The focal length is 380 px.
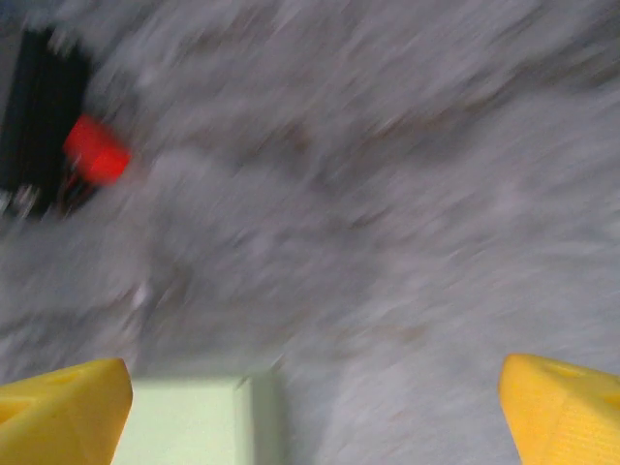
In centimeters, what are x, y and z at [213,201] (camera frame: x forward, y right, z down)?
(31.9, -8.2, -2.7)

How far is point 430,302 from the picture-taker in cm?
23.0

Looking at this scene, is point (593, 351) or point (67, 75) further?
point (67, 75)

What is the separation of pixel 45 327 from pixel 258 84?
1.100 ft

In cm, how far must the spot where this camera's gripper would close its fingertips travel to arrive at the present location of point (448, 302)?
15.5

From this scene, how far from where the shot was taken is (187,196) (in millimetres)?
333

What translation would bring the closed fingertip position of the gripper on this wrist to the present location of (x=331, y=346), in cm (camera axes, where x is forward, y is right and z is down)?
(16.1, 1.3, 4.1)

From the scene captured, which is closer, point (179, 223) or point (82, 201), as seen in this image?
point (179, 223)

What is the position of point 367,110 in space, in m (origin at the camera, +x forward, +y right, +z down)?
(0.269, 0.040, -0.087)

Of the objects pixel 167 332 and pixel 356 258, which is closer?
pixel 356 258

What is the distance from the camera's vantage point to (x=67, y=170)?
40.6 centimetres

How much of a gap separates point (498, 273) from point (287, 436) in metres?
0.17

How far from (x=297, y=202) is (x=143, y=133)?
196mm

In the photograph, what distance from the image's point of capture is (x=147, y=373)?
0.32m

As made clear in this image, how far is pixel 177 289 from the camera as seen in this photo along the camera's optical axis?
0.32 m

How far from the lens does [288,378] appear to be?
0.26 metres

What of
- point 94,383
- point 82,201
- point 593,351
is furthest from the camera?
point 82,201

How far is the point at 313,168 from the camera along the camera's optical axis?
28.1 cm

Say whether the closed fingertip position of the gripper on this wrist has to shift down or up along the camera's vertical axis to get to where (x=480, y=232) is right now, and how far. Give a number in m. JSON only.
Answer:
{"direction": "up", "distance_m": 0.036}

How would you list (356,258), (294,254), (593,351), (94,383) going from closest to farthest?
(94,383) < (593,351) < (356,258) < (294,254)

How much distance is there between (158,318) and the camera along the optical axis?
326 mm

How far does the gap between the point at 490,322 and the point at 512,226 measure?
57 mm

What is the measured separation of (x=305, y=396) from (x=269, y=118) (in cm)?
21.2

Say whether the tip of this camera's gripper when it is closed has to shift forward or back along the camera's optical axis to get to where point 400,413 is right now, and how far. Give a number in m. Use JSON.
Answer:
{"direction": "forward", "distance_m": 0.135}

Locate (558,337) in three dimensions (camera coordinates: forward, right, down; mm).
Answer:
(199, 131, 56)

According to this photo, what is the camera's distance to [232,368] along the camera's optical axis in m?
0.28

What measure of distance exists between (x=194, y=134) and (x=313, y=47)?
0.13 meters
